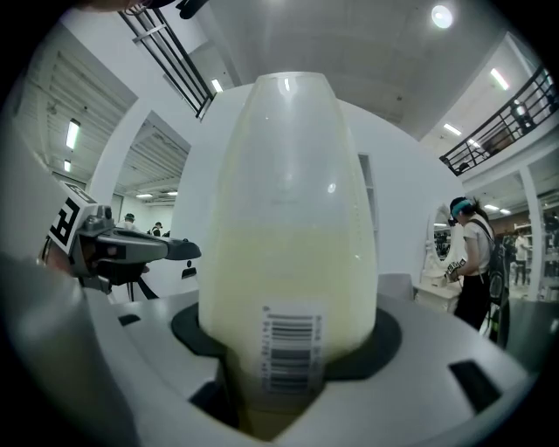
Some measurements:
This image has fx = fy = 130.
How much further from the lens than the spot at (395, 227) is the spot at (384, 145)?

around 6.6 inches

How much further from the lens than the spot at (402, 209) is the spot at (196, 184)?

around 15.3 inches

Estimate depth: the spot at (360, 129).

around 44.4 inches

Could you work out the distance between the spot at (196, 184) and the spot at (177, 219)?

around 17.7 inches

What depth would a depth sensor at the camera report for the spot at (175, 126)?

around 43.2 inches

